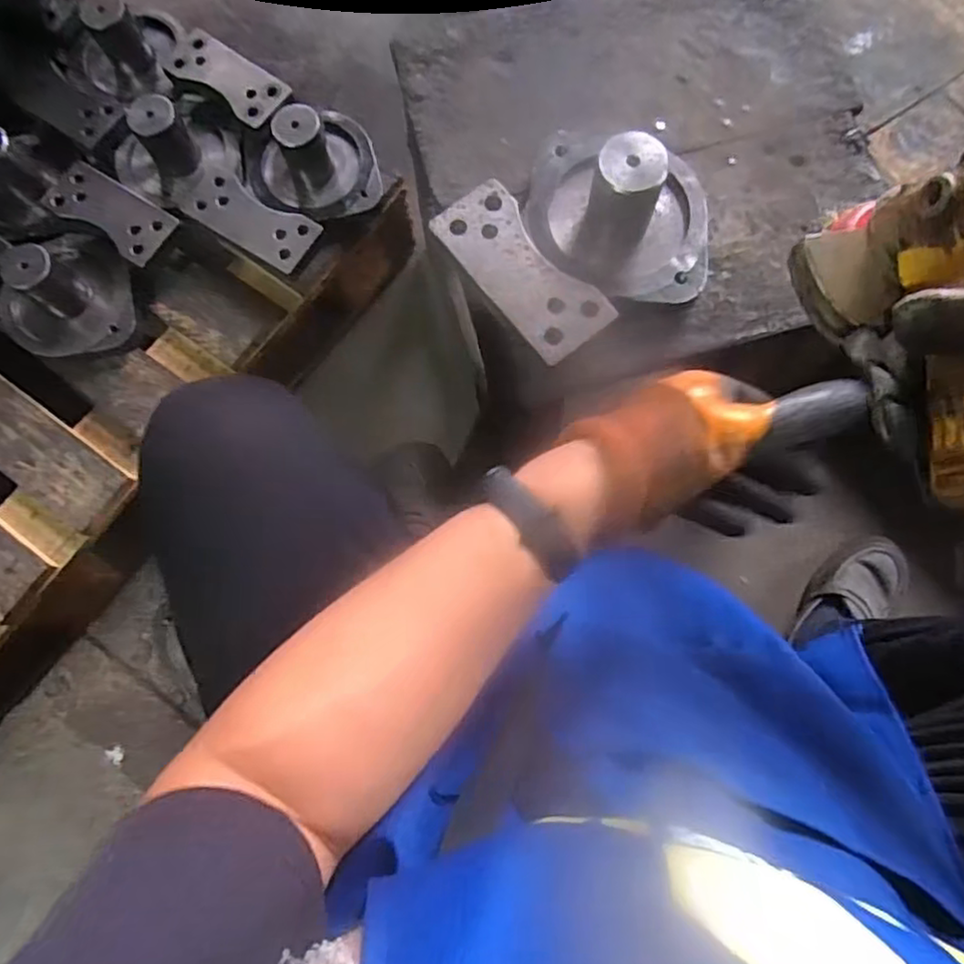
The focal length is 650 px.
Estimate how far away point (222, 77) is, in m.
0.714
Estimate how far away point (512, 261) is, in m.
0.463
